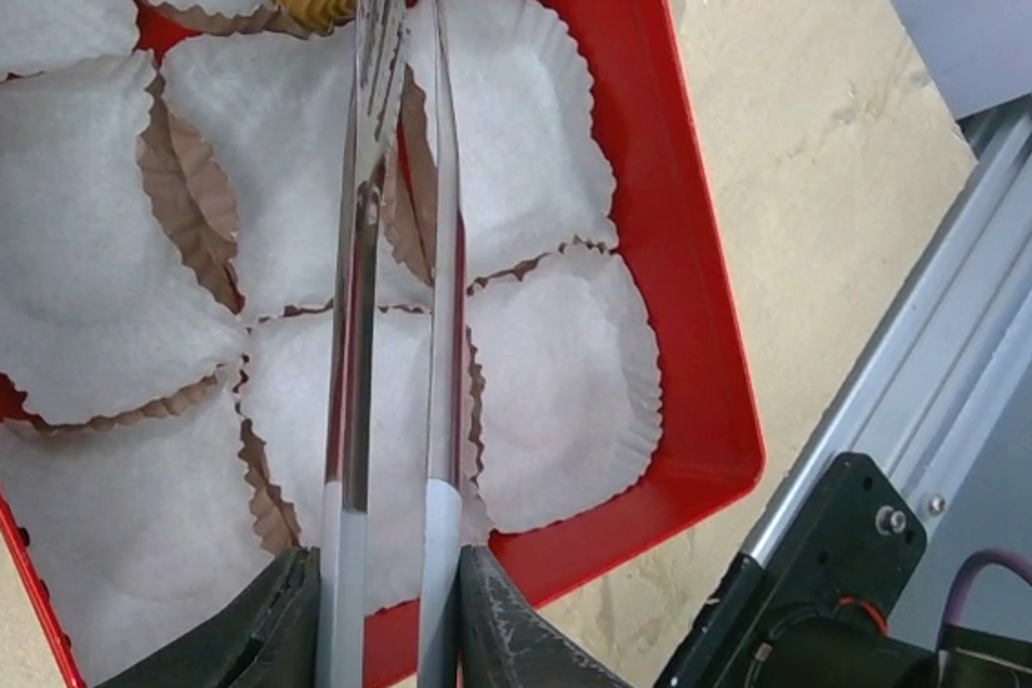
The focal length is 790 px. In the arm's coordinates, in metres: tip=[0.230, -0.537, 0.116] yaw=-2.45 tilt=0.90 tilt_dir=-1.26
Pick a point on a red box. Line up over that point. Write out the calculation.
Red box: pixel (707, 465)
Where the gripper would land: (287, 516)
Error right in the image ≈ 0.135 m
Error up in the image ≈ 0.013 m
Image right, in the arm's axes = (cos(yaw), sin(yaw)) = (cos(-2.45), sin(-2.45)) = (-0.770, -0.638)
Image up, in the arm's axes = (-sin(yaw), cos(yaw)) = (0.638, -0.770)
Move = error right * image right + error up * image up = 0.135 * (-0.770, -0.638) + 0.013 * (0.638, -0.770) = (-0.096, -0.096) m
New position = tip + move = (0.230, -0.537) + (-0.096, -0.096) = (0.134, -0.633) m
Length of the move = sqrt((-0.096)^2 + (-0.096)^2) = 0.136 m
Lined up before moving (within 0.02 m)? 0.136 >= 0.02, so no
